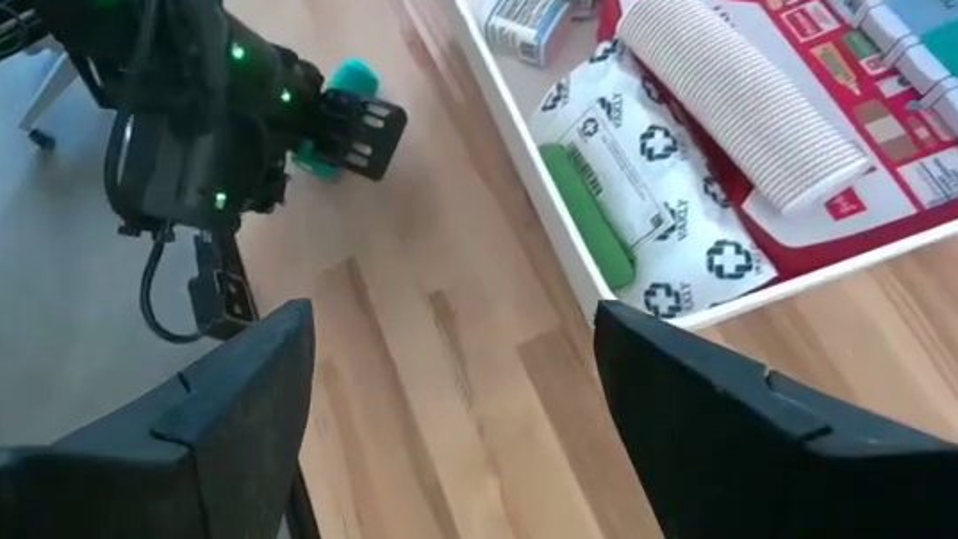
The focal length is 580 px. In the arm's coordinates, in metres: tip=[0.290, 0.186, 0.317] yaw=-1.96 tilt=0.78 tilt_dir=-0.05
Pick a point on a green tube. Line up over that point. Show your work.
Green tube: pixel (586, 207)
Going straight down, the gripper lands at: (568, 413)
Error right in the image ≈ 0.026 m
Error up in the image ≈ 0.120 m
Image right, in the arm's axes = (cos(yaw), sin(yaw)) = (cos(-1.96), sin(-1.96)) = (-0.379, -0.925)
Image up, in the arm's axes = (-sin(yaw), cos(yaw)) = (0.925, -0.379)
Move = error right × image right + error up × image up = 0.026 × (-0.379, -0.925) + 0.120 × (0.925, -0.379) = (0.101, -0.070) m
New position = tip + move = (0.290, 0.186) + (0.101, -0.070) = (0.391, 0.116) m
Distance to move = √(0.101² + (-0.070)²) = 0.123 m
Lined up before the move (within 0.02 m)? 0.123 ≥ 0.02, so no
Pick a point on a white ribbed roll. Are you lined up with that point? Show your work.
White ribbed roll: pixel (737, 79)
Going straight down, the gripper lands at: (568, 413)
Error right in the image ≈ 0.116 m
Error up in the image ≈ 0.175 m
Image right, in the arm's axes = (cos(yaw), sin(yaw)) = (cos(-1.96), sin(-1.96)) = (-0.379, -0.925)
Image up, in the arm's axes = (-sin(yaw), cos(yaw)) = (0.925, -0.379)
Move = error right × image right + error up × image up = 0.116 × (-0.379, -0.925) + 0.175 × (0.925, -0.379) = (0.118, -0.174) m
New position = tip + move = (0.290, 0.186) + (0.118, -0.174) = (0.408, 0.012) m
Distance to move = √(0.118² + (-0.174)²) = 0.210 m
Lined up (within 0.02 m)? 0.210 ≥ 0.02, so no
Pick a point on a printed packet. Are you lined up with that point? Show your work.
Printed packet: pixel (632, 168)
Going straight down, the gripper lands at: (568, 413)
Error right in the image ≈ 0.056 m
Error up in the image ≈ 0.140 m
Image right, in the arm's axes = (cos(yaw), sin(yaw)) = (cos(-1.96), sin(-1.96)) = (-0.379, -0.925)
Image up, in the arm's axes = (-sin(yaw), cos(yaw)) = (0.925, -0.379)
Move = error right × image right + error up × image up = 0.056 × (-0.379, -0.925) + 0.140 × (0.925, -0.379) = (0.108, -0.105) m
New position = tip + move = (0.290, 0.186) + (0.108, -0.105) = (0.398, 0.081) m
Distance to move = √(0.108² + (-0.105)²) = 0.151 m
Lined up (within 0.02 m)? 0.151 ≥ 0.02, so no
